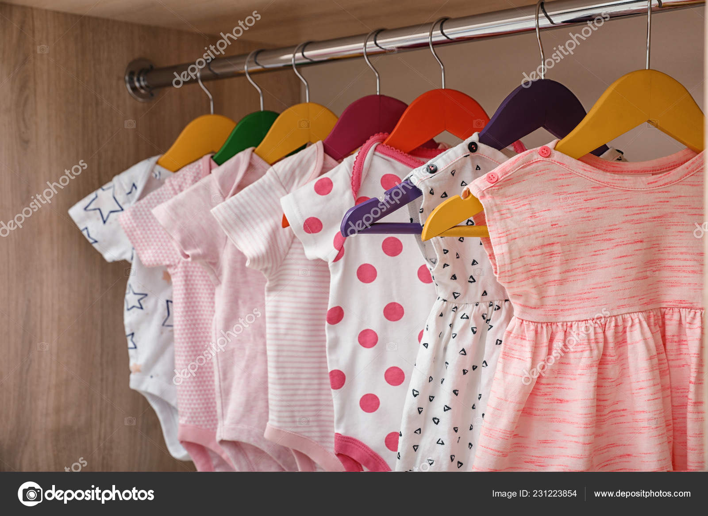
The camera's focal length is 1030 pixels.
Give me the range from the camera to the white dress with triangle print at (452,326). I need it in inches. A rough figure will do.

42 inches

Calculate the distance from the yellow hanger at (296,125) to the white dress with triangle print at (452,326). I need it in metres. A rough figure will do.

0.33 metres

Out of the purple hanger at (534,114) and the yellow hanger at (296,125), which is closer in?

the purple hanger

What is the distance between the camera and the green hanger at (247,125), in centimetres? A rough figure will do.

127 centimetres

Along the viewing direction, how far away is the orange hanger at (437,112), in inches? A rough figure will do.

44 inches

